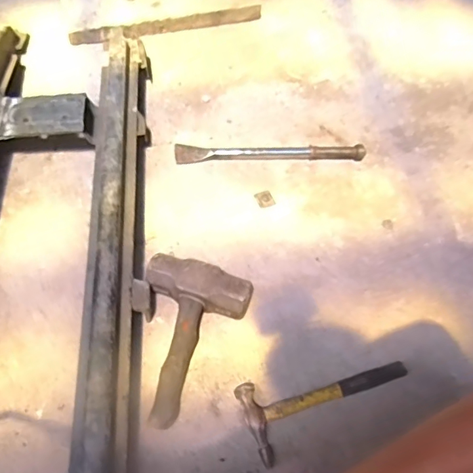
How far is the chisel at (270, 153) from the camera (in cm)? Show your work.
Edge pixels: (174, 153), (365, 153)
Real size: about 35.7 cm
Size in the image = 365 - 174 = 191 px
Focal length: about 460 px
Depth = focal length * real size / size in the image = 460 * 35.7 / 191 = 86.0 cm
